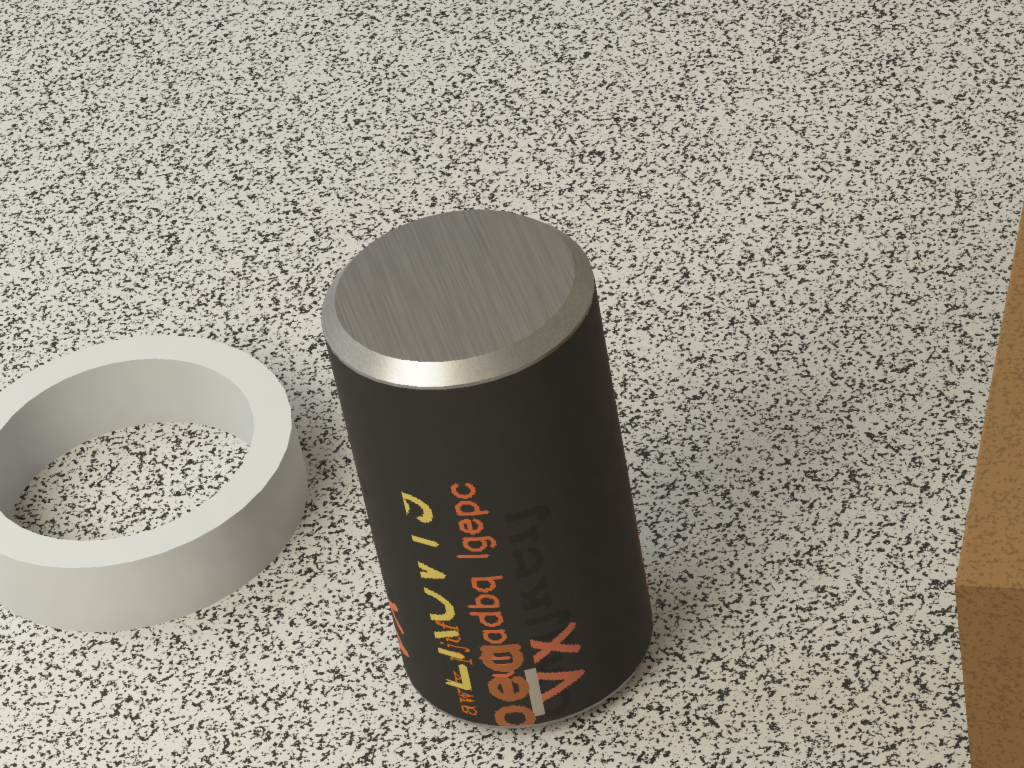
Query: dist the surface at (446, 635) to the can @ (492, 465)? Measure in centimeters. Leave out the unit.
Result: 6.1
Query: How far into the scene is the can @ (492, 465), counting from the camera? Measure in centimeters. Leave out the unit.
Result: 76.8
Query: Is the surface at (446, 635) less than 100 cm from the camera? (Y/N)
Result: Y.
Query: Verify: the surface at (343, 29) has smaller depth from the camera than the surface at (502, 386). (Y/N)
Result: N.
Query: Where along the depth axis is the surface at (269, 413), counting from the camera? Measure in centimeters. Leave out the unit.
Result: 90.4
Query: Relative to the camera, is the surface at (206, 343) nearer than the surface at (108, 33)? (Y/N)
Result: Y.
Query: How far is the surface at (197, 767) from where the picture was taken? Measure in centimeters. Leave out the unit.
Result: 83.7
